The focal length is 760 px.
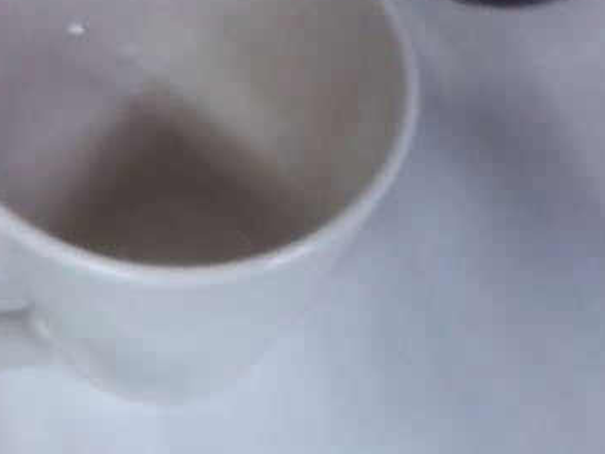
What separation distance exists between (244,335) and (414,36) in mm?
177

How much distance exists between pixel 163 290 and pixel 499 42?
230mm

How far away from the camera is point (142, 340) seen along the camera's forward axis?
154 mm

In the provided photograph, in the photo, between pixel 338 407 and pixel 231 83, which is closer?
pixel 231 83

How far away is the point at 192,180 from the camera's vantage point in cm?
23.0

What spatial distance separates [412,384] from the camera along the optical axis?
0.800ft

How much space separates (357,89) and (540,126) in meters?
0.166

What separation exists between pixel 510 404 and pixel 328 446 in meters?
0.063

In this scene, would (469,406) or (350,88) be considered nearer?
(350,88)

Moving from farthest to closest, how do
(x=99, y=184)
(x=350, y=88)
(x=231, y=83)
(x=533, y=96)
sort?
1. (x=533, y=96)
2. (x=99, y=184)
3. (x=231, y=83)
4. (x=350, y=88)

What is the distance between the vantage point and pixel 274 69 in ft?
0.570

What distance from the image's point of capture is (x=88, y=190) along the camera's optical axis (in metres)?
0.219

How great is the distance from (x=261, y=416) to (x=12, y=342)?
78 millimetres

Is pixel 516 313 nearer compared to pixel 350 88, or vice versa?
pixel 350 88

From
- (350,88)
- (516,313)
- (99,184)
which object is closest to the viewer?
(350,88)

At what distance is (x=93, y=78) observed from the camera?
179mm

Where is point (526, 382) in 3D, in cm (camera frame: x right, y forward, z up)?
(7.4, 25.2, -5.2)

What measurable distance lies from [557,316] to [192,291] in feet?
0.580

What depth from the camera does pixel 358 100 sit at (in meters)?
0.154

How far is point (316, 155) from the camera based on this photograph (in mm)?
179

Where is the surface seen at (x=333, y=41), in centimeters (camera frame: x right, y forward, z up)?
(0.6, 15.5, 3.7)

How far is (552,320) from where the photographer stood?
10.37 inches

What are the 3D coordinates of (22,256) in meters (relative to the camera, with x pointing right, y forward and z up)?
(-0.045, 0.123, -0.005)
